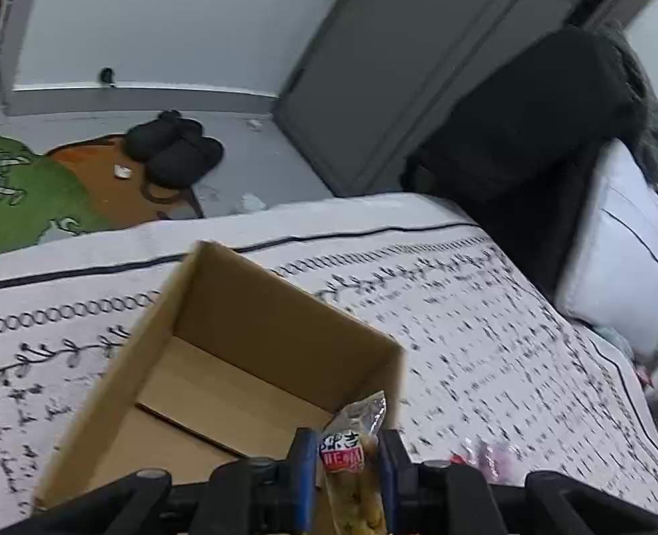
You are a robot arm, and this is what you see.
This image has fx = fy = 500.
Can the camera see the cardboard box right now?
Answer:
yes
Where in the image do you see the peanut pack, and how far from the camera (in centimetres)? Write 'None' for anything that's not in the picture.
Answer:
(x=354, y=481), 12.4cm
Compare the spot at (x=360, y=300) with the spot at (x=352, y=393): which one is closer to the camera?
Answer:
the spot at (x=352, y=393)
